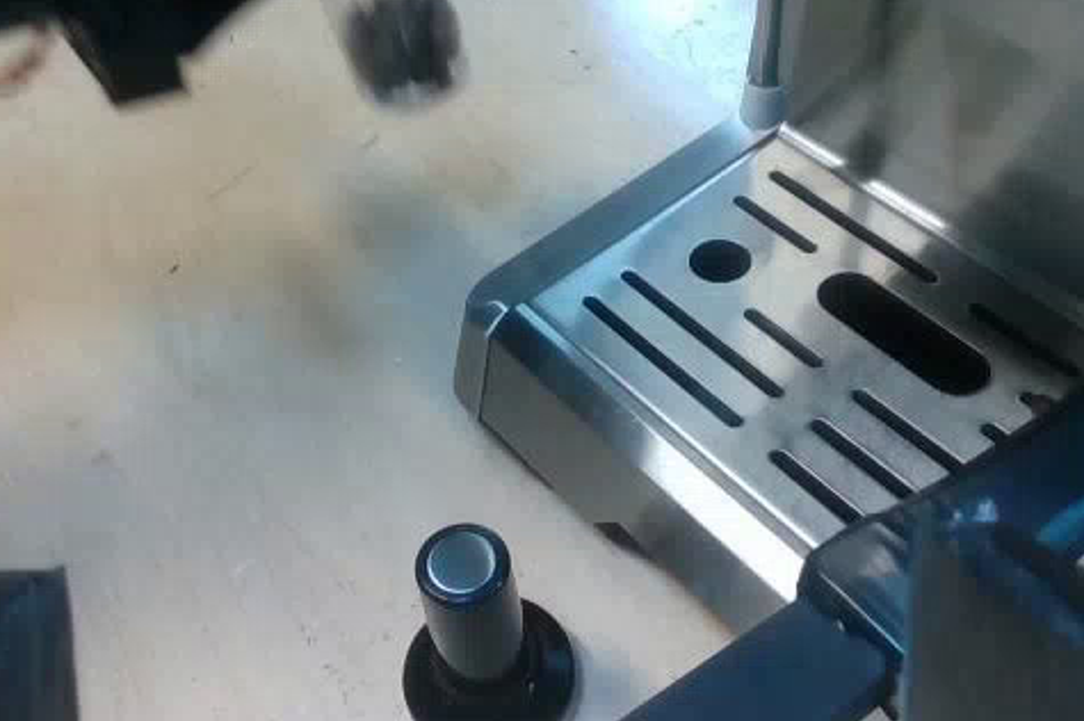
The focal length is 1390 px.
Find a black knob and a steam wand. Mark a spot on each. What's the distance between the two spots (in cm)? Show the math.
Black knob: at (487, 646), depth ≈ 37.0 cm
Steam wand: at (767, 7), depth ≈ 40.6 cm
Difference in the image plane ≈ 19.6 cm
Depth difference = 40.6 - 37.0 = 3.6 cm
Straight-line distance = √(difference in the image plane² + depth difference²) = √(19.6² + 3.6²) = 19.9 cm
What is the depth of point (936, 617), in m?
0.105
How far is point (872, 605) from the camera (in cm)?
23.5
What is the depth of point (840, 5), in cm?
40.5
